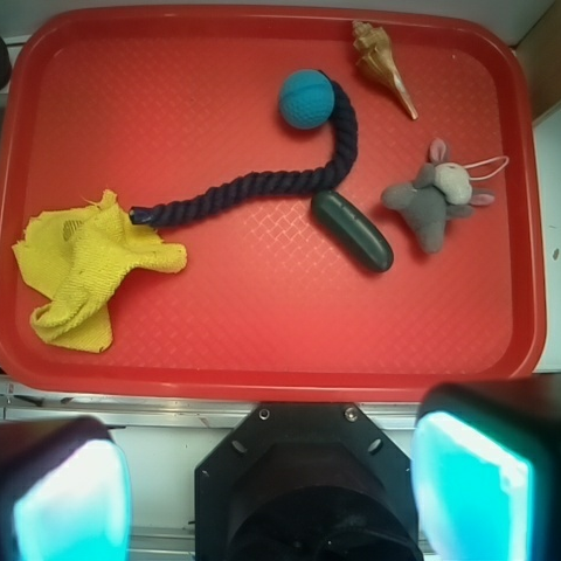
Starting from the centre of the picture, which direction leads away from the gray animal, left or right?
Answer:
Left
If you stood opposite the camera facing the lens, which side is the gray animal on, left or right?
Answer:
Left
